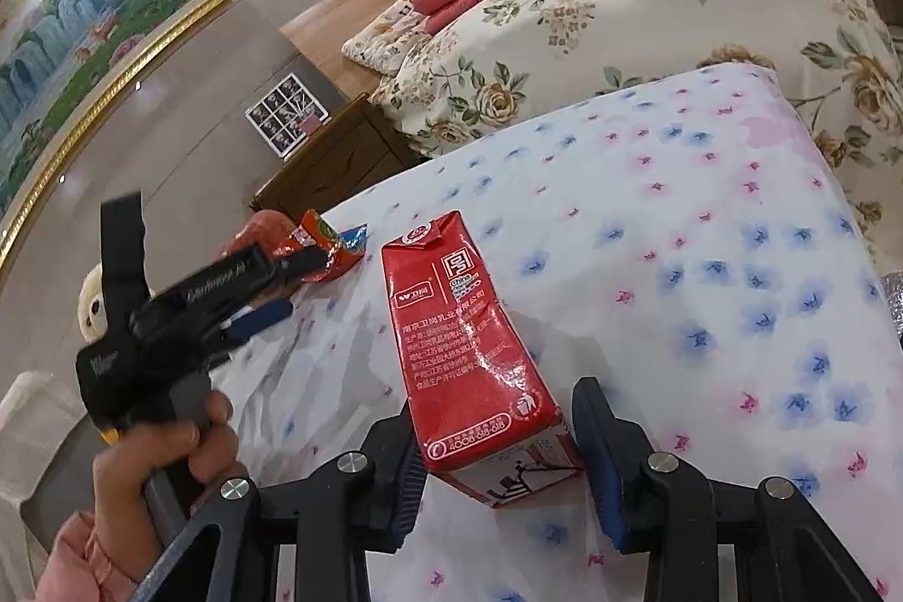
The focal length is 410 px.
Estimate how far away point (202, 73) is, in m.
0.998
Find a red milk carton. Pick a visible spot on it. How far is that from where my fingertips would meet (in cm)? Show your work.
Where the fingertips would meet: pixel (504, 392), depth ≈ 12.9 cm
Red milk carton: pixel (488, 425), depth ≈ 7.6 cm
Ahead = object depth − fingertip depth = 7.6 − 12.9 = -5.3 cm
Right of the fingertips ≈ -0.4 cm
Down from the fingertips ≈ -0.8 cm
Total distance = √(ahead² + right² + down²) = √((-5.3)² + (-0.4)² + (-0.8)²) = 5.4 cm
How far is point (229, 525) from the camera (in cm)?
4.8
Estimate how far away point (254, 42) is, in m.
1.097
